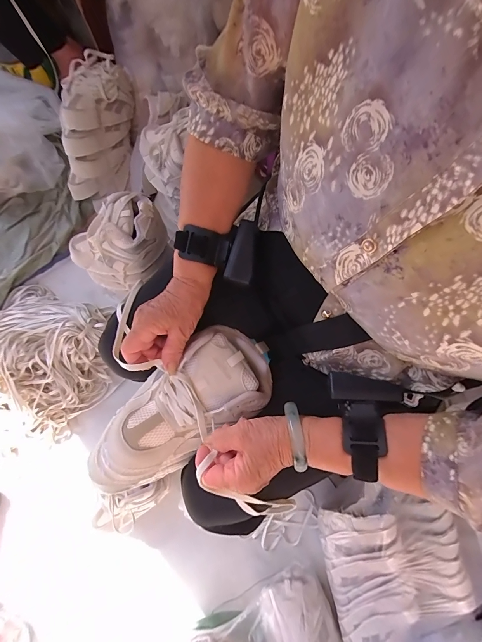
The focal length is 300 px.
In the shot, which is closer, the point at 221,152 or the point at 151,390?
the point at 221,152

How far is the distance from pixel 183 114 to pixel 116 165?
1.016ft

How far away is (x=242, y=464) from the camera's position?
0.292 meters

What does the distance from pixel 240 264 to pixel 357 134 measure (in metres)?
0.170

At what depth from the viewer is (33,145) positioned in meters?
0.883

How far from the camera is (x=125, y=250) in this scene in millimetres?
527

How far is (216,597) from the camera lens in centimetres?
72.5

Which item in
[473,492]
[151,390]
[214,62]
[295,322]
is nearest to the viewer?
[473,492]

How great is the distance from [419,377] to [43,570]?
103.3 centimetres

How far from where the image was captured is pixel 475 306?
0.180m

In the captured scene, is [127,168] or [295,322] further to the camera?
[127,168]

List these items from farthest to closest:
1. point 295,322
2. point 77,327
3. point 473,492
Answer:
point 77,327, point 295,322, point 473,492

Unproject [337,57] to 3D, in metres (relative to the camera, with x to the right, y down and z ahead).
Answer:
(0.060, -0.163, 0.188)

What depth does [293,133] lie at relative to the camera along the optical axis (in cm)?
23.2

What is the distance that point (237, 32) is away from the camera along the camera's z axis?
0.241 metres

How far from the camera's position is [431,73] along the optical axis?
153mm

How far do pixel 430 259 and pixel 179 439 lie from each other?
0.322 metres

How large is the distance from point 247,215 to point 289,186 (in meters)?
0.153

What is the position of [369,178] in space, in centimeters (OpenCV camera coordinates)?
(8.4, -9.3, 19.8)

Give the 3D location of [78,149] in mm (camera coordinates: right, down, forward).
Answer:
(-369, -391, 690)

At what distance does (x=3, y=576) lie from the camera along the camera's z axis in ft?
2.483

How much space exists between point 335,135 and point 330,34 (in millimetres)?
53

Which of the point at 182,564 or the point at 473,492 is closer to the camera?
the point at 473,492
